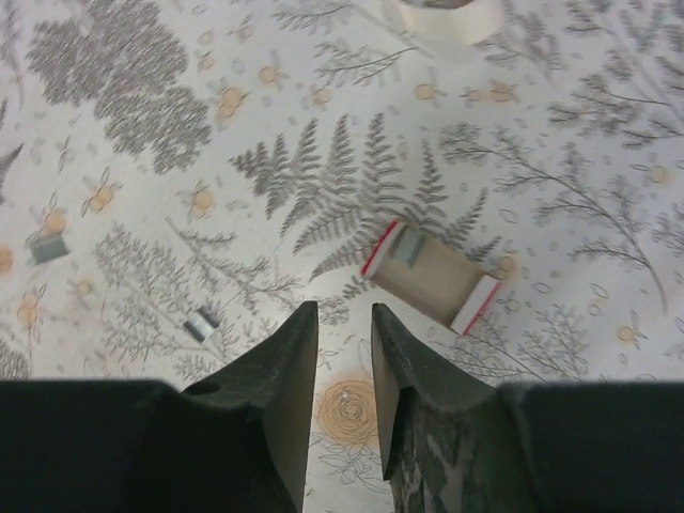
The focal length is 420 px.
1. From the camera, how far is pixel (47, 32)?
0.242 m
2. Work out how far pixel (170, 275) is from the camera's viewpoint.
0.250 m
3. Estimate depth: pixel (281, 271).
0.245 m
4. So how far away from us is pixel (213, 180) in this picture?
0.243 m
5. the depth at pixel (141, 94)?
0.241 m
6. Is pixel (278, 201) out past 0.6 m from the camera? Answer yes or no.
No
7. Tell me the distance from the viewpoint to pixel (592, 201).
0.229 m
